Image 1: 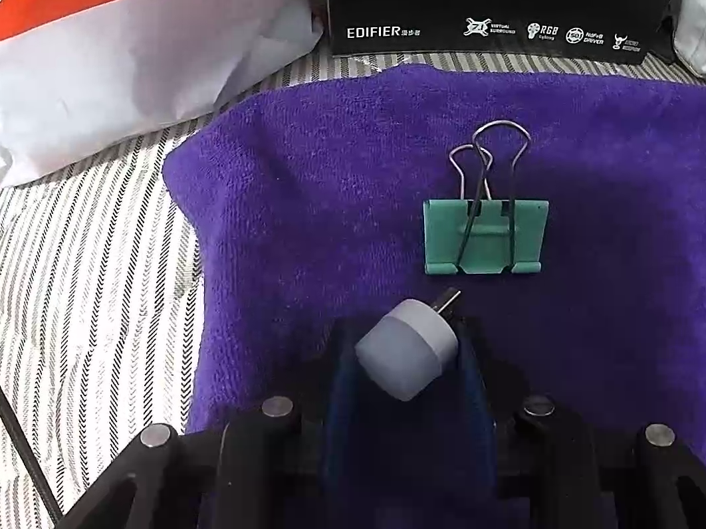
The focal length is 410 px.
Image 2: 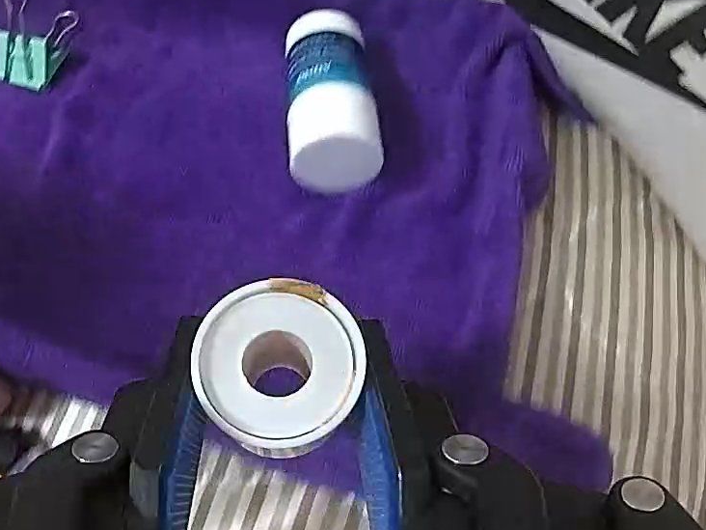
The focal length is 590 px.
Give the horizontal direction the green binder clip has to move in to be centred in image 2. Right
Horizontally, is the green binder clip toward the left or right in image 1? Right
